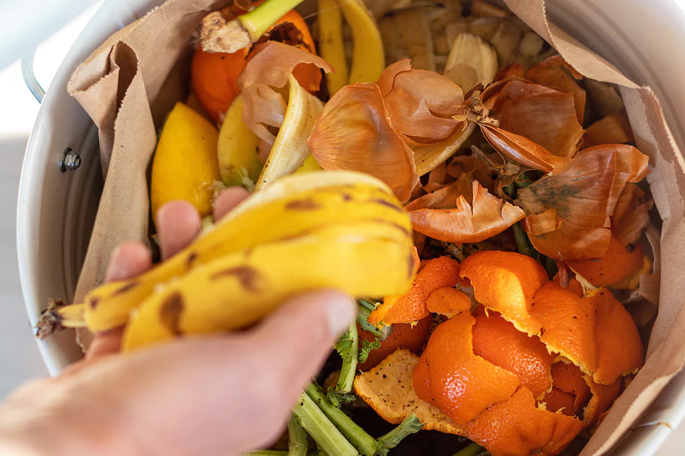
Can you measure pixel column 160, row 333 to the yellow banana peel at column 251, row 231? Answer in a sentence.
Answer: distance from pixel column 160, row 333 to the yellow banana peel at column 251, row 231 is roughly 60 millimeters
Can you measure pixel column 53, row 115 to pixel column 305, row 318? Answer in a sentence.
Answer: distance from pixel column 53, row 115 to pixel column 305, row 318 is roughly 257 millimeters
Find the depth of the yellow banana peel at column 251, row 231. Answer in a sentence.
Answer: The camera's distance to the yellow banana peel at column 251, row 231 comes out to 318 millimeters.
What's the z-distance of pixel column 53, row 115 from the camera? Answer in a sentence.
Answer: Seen from the camera, pixel column 53, row 115 lies at a depth of 447 millimeters.
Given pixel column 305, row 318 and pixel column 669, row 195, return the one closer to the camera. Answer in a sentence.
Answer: Measured from the camera, the closer of pixel column 305, row 318 and pixel column 669, row 195 is pixel column 305, row 318.
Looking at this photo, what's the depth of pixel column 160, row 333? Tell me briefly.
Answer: The depth of pixel column 160, row 333 is 299 millimeters.
